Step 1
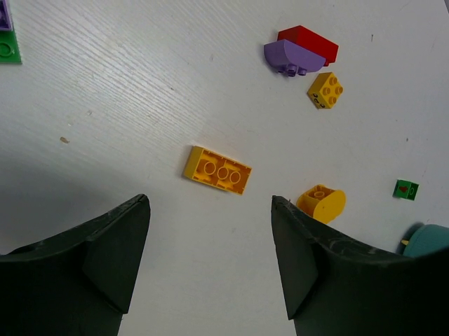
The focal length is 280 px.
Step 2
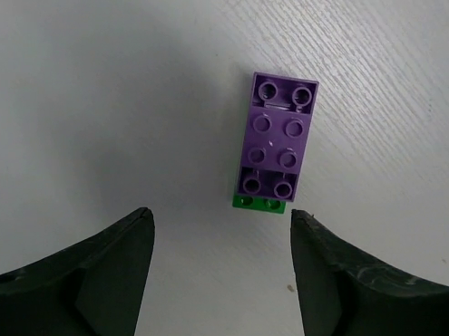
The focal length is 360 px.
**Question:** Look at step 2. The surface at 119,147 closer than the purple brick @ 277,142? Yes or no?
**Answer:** no

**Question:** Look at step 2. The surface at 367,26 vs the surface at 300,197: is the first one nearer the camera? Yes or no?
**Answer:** yes

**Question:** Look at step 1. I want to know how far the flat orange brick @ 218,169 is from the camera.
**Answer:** 27.4 centimeters

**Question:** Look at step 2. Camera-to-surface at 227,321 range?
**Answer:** 24.9 centimeters

